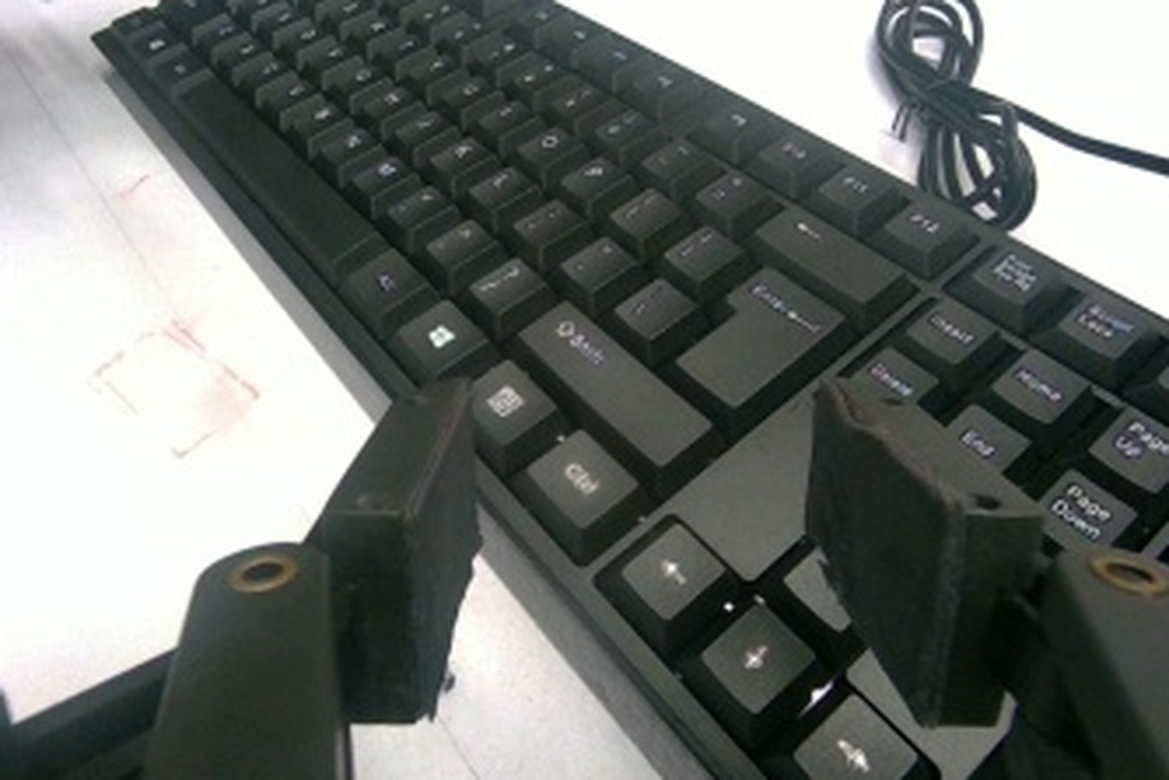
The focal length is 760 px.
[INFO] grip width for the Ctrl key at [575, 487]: 2 cm
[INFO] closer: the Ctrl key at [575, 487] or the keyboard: the Ctrl key
